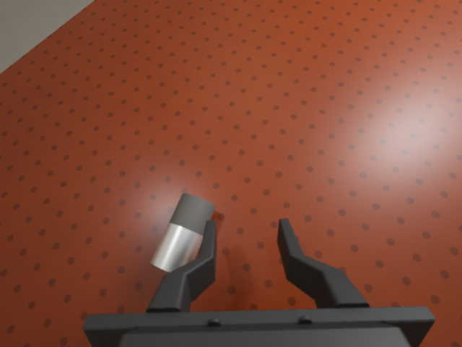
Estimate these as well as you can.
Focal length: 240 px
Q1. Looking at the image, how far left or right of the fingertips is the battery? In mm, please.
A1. left: 40

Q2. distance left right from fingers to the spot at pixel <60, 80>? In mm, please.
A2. left: 183

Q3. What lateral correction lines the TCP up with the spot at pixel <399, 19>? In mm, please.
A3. right: 164

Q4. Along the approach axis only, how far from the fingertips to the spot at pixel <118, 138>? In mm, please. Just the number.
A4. 93

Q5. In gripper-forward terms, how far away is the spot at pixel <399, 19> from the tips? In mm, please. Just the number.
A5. 176

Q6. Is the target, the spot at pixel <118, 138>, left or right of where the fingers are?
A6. left

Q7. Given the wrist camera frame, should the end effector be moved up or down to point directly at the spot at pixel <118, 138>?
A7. up

